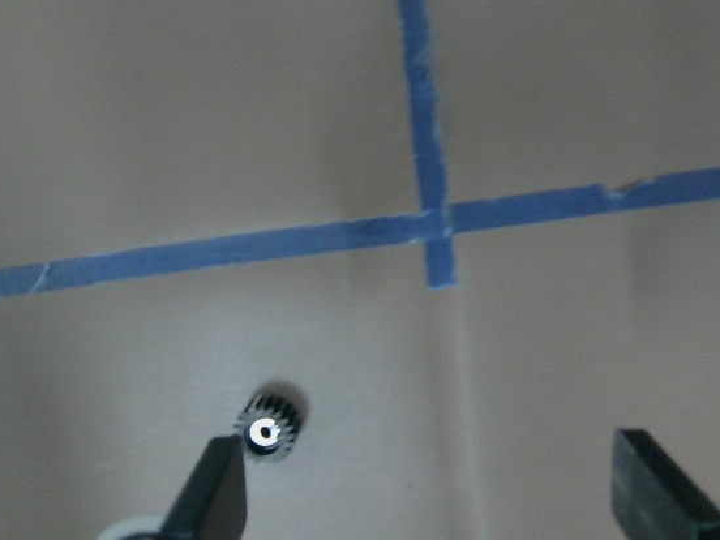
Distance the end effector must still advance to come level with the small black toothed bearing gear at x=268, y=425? Around 5.8 centimeters to go.
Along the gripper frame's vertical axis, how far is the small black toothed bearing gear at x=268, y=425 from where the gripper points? Go 2.1 centimeters down.
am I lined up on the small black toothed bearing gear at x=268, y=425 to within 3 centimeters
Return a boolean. False
